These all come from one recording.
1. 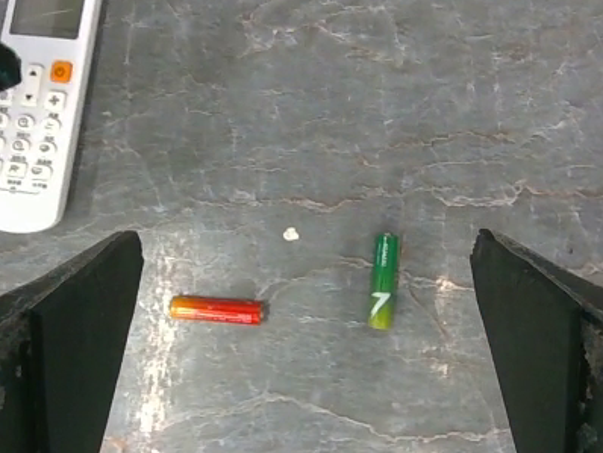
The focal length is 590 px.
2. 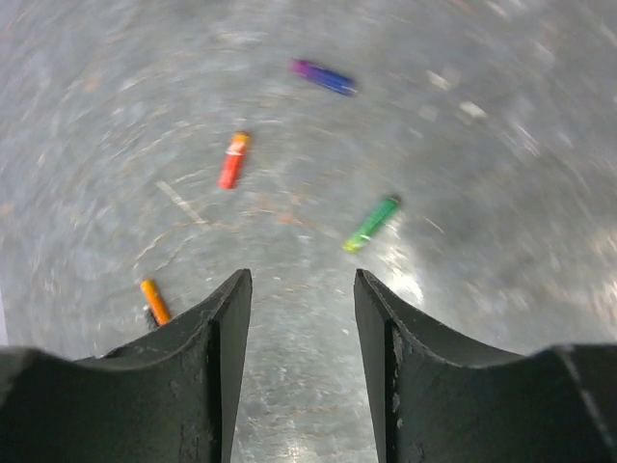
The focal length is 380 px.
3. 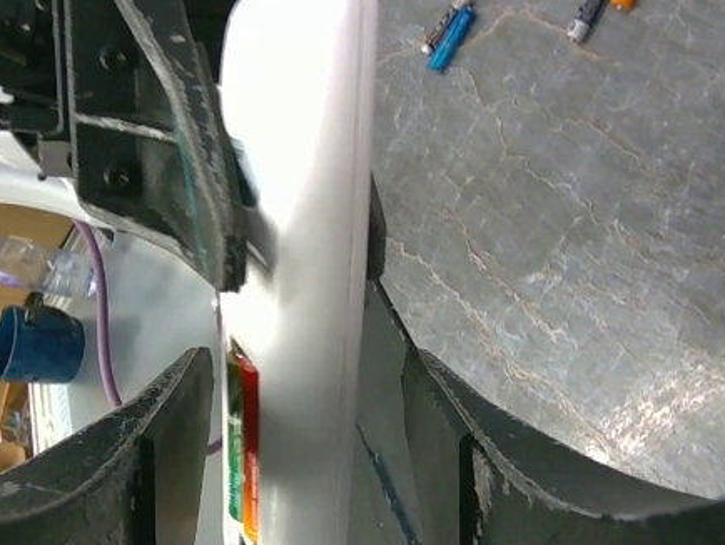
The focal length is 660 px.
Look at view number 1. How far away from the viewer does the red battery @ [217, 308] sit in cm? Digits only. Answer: 28.0
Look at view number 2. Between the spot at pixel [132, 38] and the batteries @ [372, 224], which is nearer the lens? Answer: batteries @ [372, 224]
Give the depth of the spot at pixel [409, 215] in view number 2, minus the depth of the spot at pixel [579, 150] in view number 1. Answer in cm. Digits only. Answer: -4.8
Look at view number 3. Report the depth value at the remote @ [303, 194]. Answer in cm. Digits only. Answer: 11.1
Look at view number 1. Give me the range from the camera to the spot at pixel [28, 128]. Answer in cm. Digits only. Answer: 27.7
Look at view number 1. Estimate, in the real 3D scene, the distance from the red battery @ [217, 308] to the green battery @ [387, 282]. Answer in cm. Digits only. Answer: 7.9
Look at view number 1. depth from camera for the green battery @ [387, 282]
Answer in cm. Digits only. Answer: 27.3
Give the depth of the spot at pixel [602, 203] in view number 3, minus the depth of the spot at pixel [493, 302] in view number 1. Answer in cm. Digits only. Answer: 19.6
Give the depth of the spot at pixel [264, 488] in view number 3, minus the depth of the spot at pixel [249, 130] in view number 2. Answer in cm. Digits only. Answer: -14.4
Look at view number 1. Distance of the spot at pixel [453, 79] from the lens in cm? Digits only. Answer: 28.1
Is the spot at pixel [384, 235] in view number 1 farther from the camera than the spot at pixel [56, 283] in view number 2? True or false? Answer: false
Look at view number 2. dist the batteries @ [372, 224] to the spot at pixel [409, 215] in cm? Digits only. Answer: 2.3
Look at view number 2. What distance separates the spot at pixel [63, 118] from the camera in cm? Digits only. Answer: 39.5
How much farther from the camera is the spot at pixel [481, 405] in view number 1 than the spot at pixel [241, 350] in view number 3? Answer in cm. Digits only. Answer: 14.5
